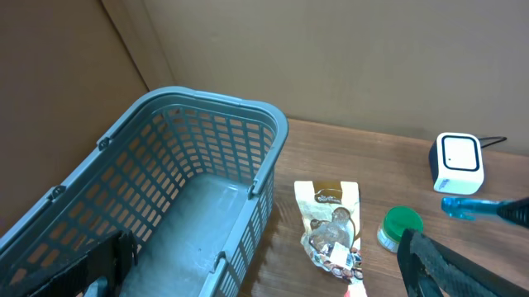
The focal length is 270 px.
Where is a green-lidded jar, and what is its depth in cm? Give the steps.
Location: (402, 219)
Endpoints: (379, 241), (416, 212)
Size in the image = √((416 - 379)² + (241 - 212)²) = 47 px
Actual size ≈ 9.5 cm
Depth = focal length × actual size / size in the image = 270 × 9.5 / 47 = 54.6 cm
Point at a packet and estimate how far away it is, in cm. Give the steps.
Location: (327, 199)
Endpoints: (300, 240), (359, 236)
Size in the image = √((359 - 300)² + (240 - 236)²) = 59 px
Actual size ≈ 13.2 cm
Depth = focal length × actual size / size in the image = 270 × 13.2 / 59 = 60.4 cm
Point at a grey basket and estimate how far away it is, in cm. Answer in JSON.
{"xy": [171, 182], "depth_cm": 62.2}
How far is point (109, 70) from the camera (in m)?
0.65
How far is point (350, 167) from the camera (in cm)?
69.9
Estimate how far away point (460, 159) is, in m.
0.59
